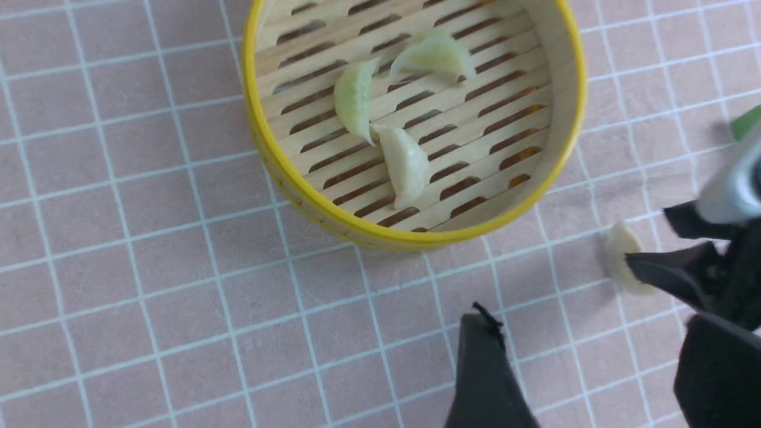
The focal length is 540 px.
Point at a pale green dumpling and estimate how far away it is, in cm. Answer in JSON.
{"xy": [355, 82], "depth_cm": 34.5}
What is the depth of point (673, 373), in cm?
42.9
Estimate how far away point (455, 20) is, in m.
0.372
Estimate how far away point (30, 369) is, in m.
0.337
